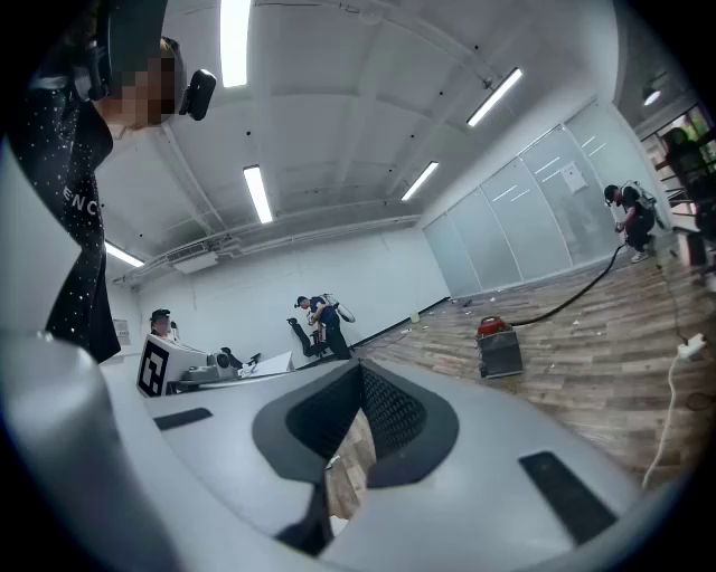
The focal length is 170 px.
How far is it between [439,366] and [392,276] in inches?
127.35

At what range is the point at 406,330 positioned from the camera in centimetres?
374.3

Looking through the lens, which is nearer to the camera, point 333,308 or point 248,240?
point 333,308

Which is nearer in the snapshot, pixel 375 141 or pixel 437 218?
pixel 375 141

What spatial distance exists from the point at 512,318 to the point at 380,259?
11.481ft

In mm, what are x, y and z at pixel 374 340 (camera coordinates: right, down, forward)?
(359, 1433, 3990)

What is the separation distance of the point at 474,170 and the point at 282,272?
5.216 m

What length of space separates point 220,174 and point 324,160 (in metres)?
2.037

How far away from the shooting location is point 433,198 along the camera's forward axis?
442.4cm

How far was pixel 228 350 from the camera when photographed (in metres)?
2.912

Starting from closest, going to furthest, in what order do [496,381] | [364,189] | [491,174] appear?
[496,381], [491,174], [364,189]

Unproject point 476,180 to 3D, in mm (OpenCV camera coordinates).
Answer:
(2732, -2385, 3139)

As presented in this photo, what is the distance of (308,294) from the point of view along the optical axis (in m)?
3.965

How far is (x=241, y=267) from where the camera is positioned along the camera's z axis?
142.22 inches

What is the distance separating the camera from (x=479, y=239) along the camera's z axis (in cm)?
362.1

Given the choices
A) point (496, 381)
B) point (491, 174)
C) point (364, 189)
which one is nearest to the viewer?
point (496, 381)

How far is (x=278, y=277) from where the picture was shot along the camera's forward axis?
384.2 centimetres

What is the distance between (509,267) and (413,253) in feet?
8.953

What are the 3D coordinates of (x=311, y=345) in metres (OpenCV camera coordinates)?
(-1.053, 1.409, 3.497)

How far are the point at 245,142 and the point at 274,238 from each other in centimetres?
219.9

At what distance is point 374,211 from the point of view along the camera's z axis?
4.830m

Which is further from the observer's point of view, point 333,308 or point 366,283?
point 366,283

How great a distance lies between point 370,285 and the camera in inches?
176.89
